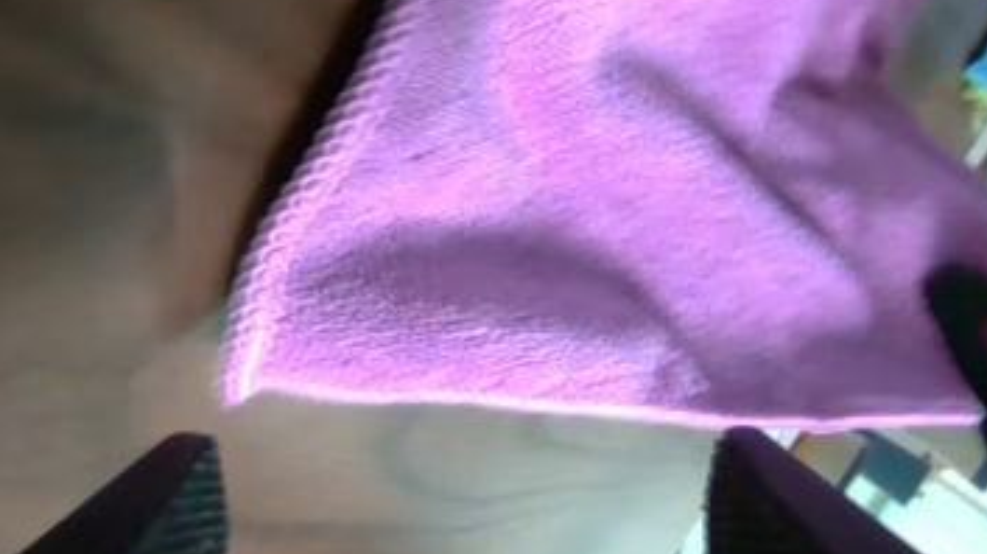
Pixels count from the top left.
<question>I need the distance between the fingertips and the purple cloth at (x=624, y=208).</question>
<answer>about 108 mm</answer>
